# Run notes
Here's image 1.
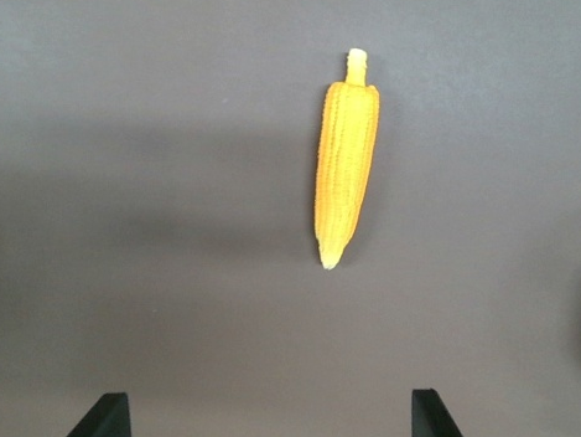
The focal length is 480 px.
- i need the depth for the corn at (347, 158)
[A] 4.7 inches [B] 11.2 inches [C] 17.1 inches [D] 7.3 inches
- C
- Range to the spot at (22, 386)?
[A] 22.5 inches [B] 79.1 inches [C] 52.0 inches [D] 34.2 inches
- A
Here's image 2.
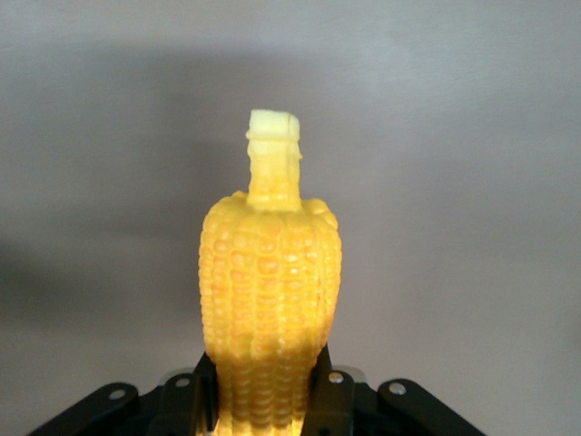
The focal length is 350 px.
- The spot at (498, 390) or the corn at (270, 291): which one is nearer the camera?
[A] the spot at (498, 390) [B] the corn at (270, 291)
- B
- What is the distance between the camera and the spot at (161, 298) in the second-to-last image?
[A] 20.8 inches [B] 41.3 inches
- A
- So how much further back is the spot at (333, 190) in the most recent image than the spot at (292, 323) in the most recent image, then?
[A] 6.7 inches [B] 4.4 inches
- A
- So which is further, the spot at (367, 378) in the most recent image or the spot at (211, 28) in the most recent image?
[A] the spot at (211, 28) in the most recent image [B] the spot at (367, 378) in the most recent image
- B
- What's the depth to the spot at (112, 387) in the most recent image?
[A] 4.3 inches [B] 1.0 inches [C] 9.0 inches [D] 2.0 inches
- A
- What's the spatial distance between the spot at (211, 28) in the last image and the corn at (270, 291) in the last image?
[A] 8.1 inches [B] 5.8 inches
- A
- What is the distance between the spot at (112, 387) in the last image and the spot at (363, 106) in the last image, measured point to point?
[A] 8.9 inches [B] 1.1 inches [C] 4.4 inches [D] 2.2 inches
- A
